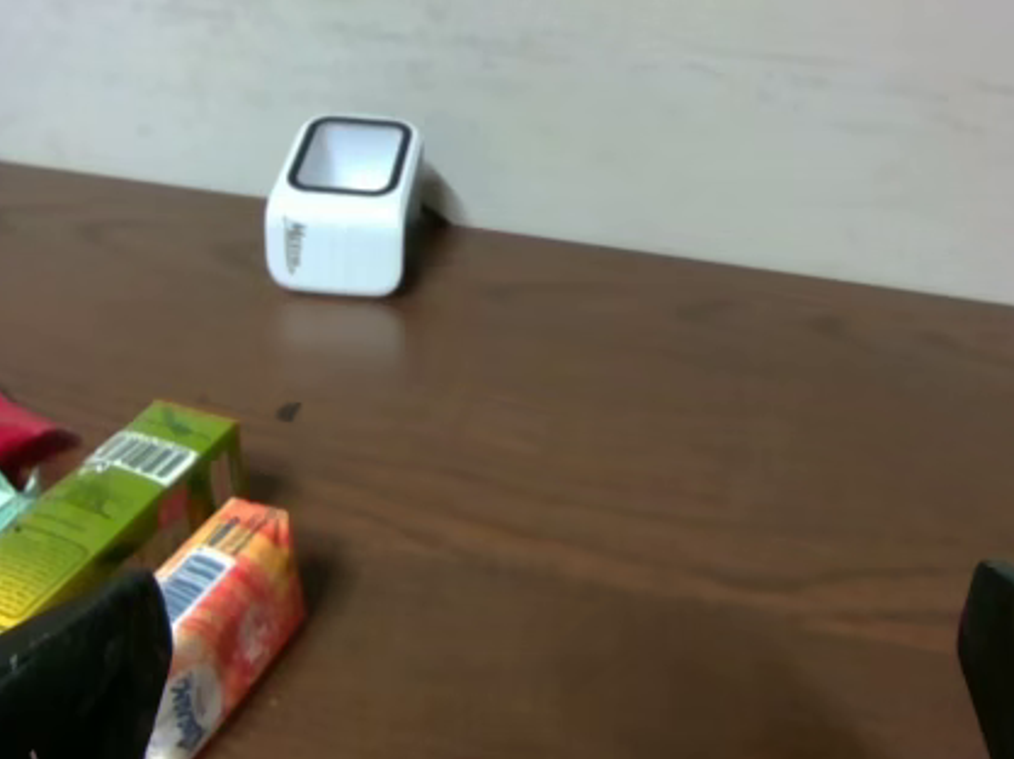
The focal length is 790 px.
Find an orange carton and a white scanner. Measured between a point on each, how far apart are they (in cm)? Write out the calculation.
Orange carton: at (229, 575), depth ≈ 24.0 cm
White scanner: at (343, 207), depth ≈ 48.5 cm
Offset across the image ≈ 16.0 cm
Depth offset = 48.5 − 24.0 = 24.5 cm
Straight-line distance = √(offset across the image² + depth offset²) = √(16.0² + 24.5²) = 29.3 cm
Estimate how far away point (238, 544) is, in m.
0.250
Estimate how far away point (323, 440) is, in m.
0.383
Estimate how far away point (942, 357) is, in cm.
50.2
